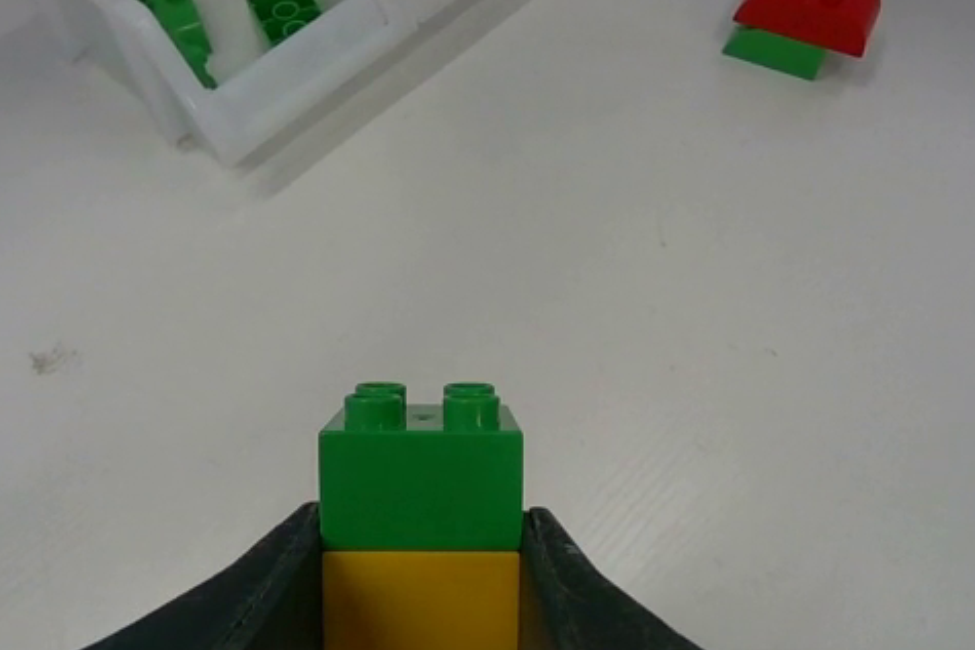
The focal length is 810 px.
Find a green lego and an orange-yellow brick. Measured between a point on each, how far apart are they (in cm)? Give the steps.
Green lego: at (417, 478), depth ≈ 12.3 cm
Orange-yellow brick: at (399, 607), depth ≈ 12.6 cm
Difference across the image ≈ 2.1 cm
Depth difference = 12.6 − 12.3 = 0.3 cm
Total distance = √(difference across the image² + depth difference²) = √(2.1² + 0.3²) = 2.1 cm
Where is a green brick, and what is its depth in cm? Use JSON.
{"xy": [284, 11], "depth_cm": 39.3}
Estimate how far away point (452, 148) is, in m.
0.380
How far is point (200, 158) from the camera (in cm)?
38.3
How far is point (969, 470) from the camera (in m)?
0.303
